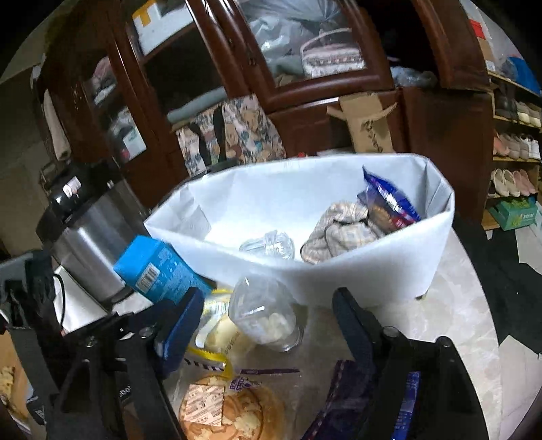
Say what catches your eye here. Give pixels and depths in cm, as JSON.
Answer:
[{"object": "yellow-trimmed bread pack", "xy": [224, 335], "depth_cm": 15.7}, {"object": "blue carton", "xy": [163, 271], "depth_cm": 19.5}, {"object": "plaid cloth", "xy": [342, 230], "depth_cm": 17.1}, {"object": "blue-purple snack bag", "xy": [386, 200], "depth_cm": 14.7}, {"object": "wooden cabinet", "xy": [305, 95], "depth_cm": 45.5}, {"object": "round pastry pack", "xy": [227, 406], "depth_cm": 10.7}]

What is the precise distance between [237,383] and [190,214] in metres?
0.262

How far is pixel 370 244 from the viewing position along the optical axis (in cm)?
10.6

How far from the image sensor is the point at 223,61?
42.0cm

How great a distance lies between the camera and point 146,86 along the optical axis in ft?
1.627

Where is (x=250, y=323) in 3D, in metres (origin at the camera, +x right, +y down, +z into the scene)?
(-0.012, 0.058, 0.130)

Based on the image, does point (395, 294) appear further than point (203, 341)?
No

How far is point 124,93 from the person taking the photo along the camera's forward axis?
0.509 meters

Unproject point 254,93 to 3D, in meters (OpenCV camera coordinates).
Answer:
(-0.037, -0.393, 0.477)

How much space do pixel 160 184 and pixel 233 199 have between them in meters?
0.613

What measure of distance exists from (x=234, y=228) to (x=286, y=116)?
373 mm

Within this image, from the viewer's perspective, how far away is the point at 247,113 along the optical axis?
16.38 inches

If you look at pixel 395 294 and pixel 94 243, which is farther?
pixel 94 243

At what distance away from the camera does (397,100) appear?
0.383m

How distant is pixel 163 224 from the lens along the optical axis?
27.5 centimetres

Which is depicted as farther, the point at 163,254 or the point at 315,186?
the point at 315,186

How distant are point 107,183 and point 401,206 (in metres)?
0.388

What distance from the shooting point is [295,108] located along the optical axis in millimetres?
487
